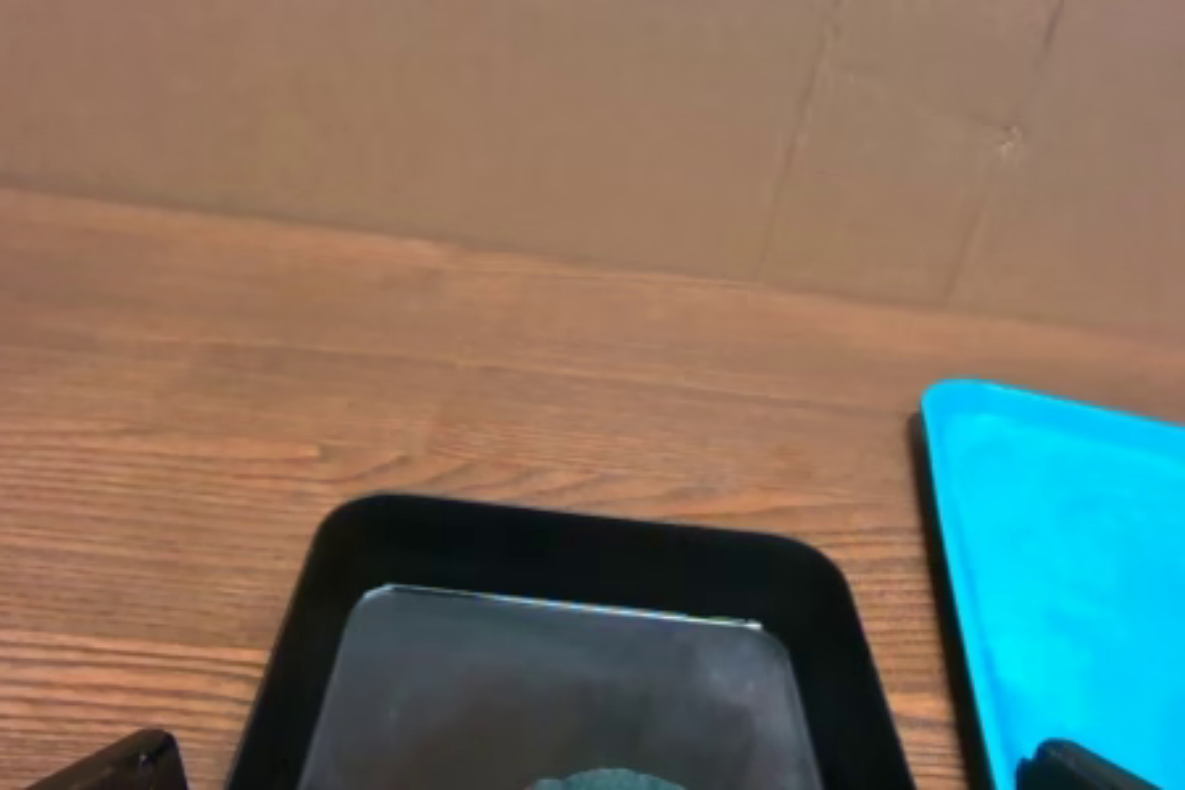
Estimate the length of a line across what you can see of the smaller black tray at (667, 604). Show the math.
Real span ≈ 18.8 cm
Edges: (251, 721), (891, 721)
Span in the image = 891 − 251 = 640 px
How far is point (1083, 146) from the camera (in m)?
0.572
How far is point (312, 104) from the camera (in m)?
0.537
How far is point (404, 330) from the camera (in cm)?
48.4
